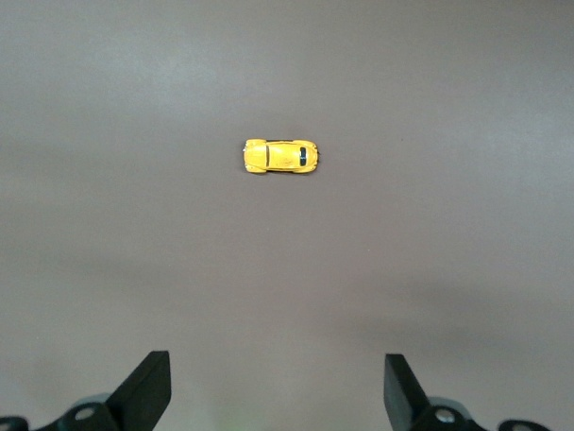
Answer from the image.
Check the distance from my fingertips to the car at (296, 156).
About 384 millimeters

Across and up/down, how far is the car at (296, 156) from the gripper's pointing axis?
4 millimeters to the right, then 119 millimeters up

